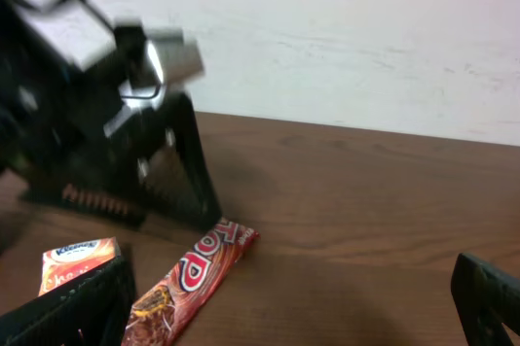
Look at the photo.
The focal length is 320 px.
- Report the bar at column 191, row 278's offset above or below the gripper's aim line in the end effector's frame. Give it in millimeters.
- Move 119 millimeters down.
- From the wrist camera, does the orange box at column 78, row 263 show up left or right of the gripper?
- Easy: left.
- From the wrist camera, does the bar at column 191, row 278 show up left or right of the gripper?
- Easy: left.
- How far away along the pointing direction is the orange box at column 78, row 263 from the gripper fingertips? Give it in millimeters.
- Still 120 millimeters.
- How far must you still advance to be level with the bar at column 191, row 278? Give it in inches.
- About 5.0 inches.
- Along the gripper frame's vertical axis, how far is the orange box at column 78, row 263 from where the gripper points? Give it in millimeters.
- It's 98 millimeters down in the gripper's frame.
